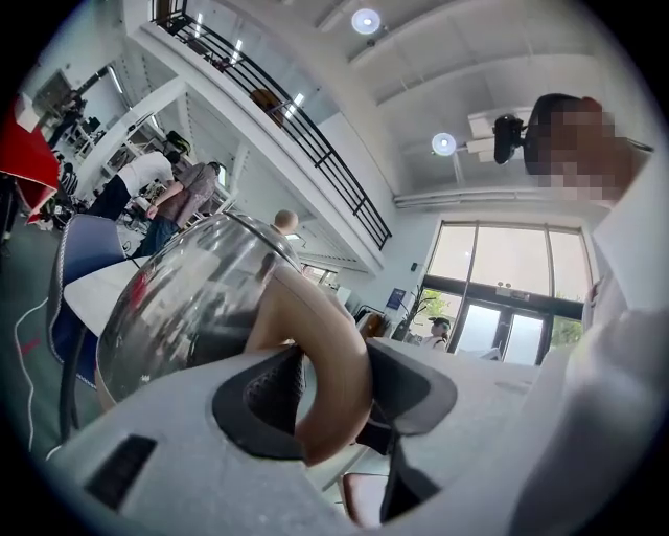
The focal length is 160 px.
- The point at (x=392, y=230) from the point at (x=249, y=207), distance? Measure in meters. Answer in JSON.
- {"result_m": 4.80}
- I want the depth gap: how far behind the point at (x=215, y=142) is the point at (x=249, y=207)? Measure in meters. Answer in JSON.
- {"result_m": 2.53}
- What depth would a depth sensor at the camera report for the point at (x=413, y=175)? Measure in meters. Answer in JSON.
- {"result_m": 4.15}
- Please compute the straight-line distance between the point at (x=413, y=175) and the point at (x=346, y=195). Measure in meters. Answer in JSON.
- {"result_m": 2.62}
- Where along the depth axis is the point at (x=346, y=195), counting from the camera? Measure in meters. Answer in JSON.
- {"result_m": 3.27}
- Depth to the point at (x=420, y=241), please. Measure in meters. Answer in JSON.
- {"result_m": 3.64}
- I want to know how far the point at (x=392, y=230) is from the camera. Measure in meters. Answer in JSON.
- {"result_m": 4.37}
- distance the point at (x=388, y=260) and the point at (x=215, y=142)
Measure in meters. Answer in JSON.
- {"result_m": 4.93}
